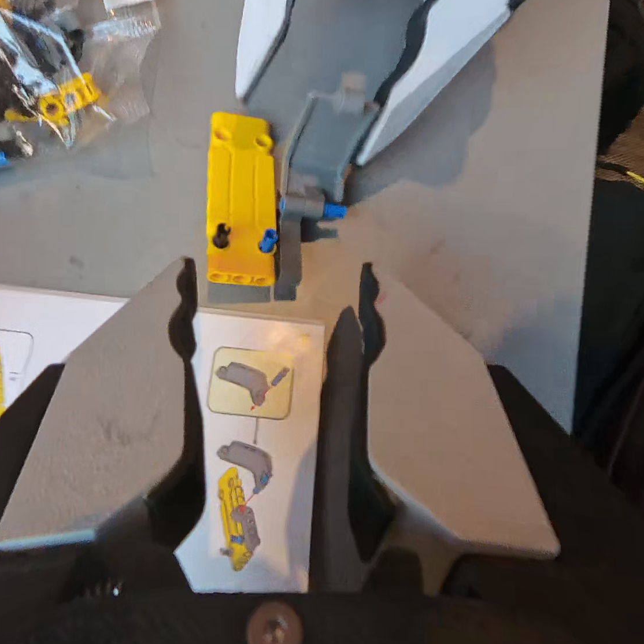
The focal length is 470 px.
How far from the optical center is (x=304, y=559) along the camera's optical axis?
0.151m

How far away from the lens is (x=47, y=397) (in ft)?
0.263

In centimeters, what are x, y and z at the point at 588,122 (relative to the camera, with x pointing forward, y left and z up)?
(21.9, -11.7, 9.0)

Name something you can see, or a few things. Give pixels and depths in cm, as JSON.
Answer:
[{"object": "open instruction booklet", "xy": [253, 444], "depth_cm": 15.9}, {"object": "blue pin", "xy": [328, 211], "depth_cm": 17.4}, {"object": "yellow block", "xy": [241, 197], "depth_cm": 16.6}, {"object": "grey counter", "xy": [476, 263], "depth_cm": 19.2}]

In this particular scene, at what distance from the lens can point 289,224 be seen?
0.174 metres

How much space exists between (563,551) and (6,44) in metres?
0.218

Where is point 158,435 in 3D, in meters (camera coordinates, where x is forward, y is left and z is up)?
(0.075, 0.028, -0.019)

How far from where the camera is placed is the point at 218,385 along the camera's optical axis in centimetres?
16.2

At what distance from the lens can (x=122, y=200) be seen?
174 mm

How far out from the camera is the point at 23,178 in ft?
0.556

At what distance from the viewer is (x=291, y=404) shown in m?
0.164

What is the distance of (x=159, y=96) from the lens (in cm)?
18.8
